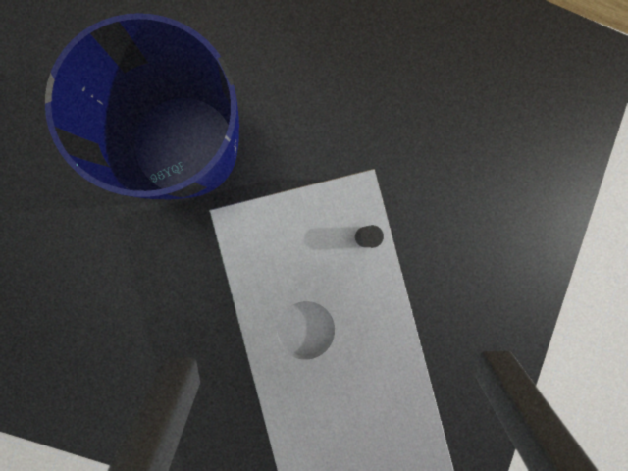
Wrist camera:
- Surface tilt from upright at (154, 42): 5°
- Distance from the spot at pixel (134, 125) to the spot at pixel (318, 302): 6 inches
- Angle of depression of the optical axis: 85°
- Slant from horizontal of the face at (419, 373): 0°
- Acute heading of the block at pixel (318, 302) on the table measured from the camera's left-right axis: 75°
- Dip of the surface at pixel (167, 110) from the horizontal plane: 0°
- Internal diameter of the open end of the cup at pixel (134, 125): 3 inches
